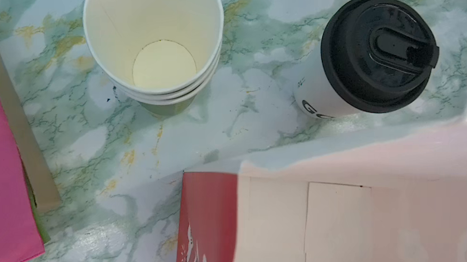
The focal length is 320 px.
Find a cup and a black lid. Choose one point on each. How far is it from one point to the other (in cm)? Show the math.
Cup: at (152, 4), depth: about 24.6 cm
Black lid: at (380, 51), depth: about 23.8 cm
Gap in the image plane: about 17.5 cm
Depth gap = 24.6 - 23.8 = 0.8 cm
Distance = sqrt(gap in the image plane^2 + depth gap^2) = sqrt(17.5^2 + 0.8^2) = 17.5 cm
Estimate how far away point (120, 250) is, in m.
0.321
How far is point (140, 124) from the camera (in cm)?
33.5
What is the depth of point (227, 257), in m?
0.079
